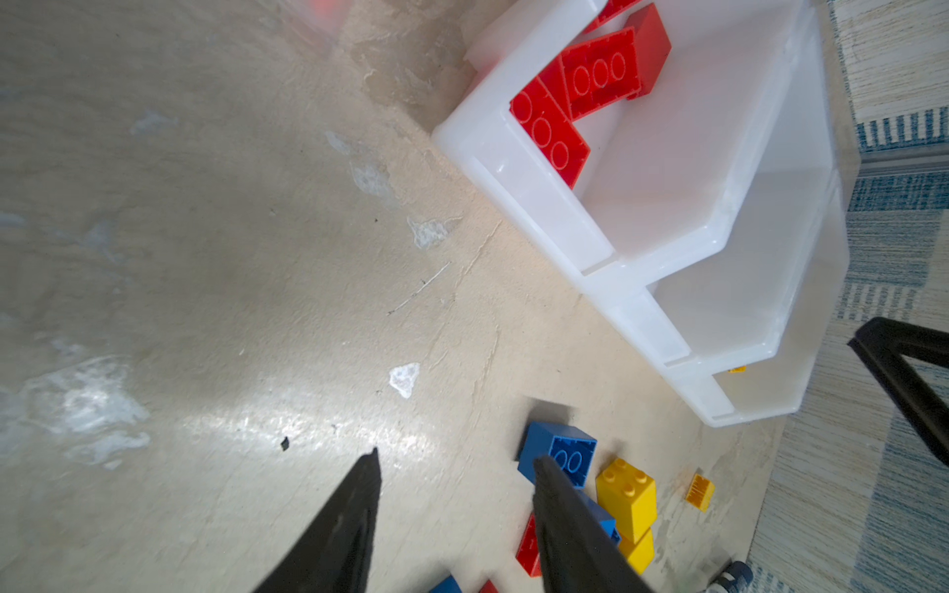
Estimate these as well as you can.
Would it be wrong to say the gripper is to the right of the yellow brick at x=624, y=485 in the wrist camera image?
Yes.
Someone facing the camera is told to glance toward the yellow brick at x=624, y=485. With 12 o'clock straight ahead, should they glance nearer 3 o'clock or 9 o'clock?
9 o'clock.
